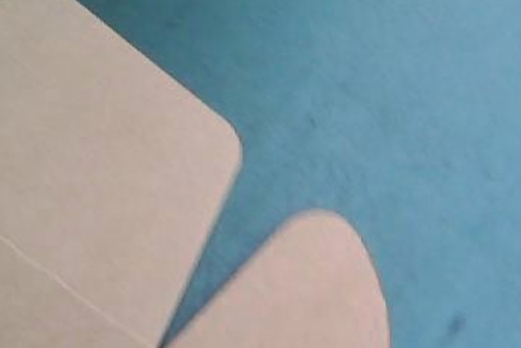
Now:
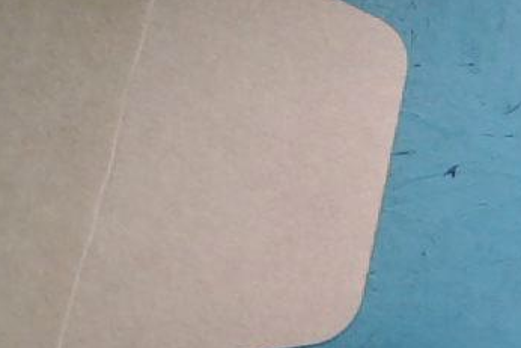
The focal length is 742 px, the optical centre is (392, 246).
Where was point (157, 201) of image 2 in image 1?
out of view
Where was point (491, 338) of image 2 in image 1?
out of view
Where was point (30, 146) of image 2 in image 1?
out of view
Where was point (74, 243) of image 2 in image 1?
out of view
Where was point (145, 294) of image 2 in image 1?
out of view
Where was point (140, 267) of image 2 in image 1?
out of view
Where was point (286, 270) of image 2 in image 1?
out of view
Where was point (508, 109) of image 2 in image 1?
out of view
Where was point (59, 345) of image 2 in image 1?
out of view
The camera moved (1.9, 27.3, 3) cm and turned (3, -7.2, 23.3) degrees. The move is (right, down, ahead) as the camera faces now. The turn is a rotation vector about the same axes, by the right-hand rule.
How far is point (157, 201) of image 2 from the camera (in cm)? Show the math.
Same point in image 1: out of view, so can't triangulate
Depth by eye ≈ 26.9 cm
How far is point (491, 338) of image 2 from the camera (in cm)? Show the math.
Same point in image 1: out of view, so can't triangulate
Depth by eye ≈ 26.0 cm
